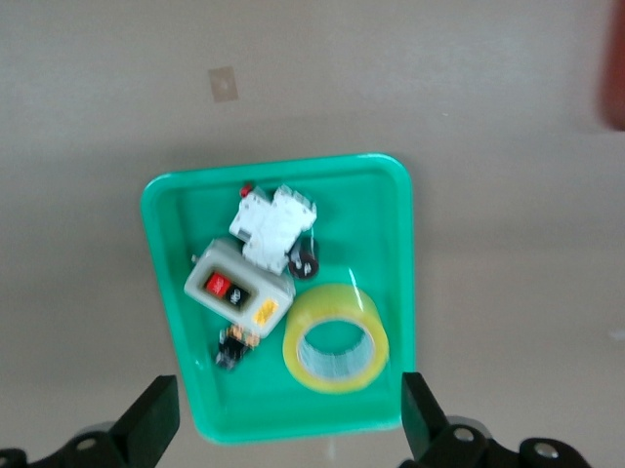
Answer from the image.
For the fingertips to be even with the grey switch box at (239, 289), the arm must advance 20 centimeters.
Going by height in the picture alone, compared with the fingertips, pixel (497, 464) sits lower.
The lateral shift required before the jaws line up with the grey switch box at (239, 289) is 6 centimeters left.
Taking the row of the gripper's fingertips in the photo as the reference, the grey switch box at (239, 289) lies above it.
